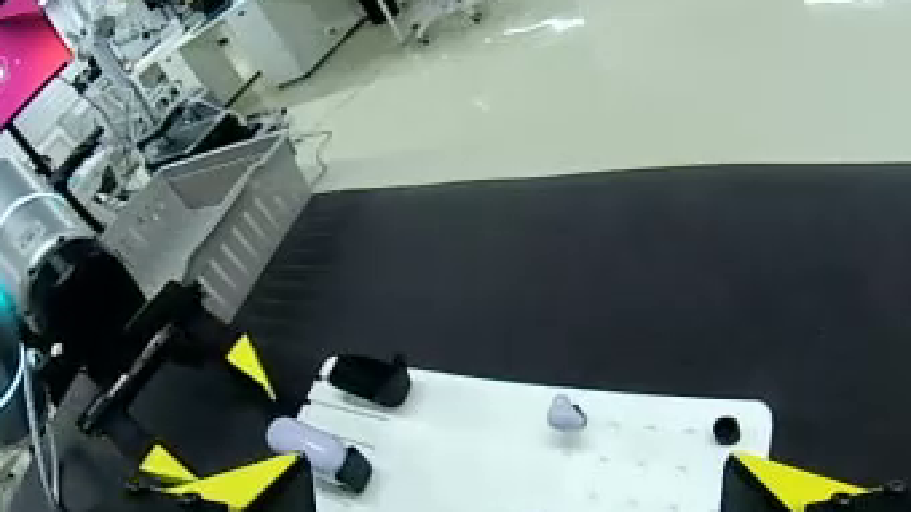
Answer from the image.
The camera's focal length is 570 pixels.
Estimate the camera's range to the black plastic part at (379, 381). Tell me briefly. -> About 32.3 cm.
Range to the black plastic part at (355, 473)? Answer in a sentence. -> It's roughly 28.8 cm from the lens.
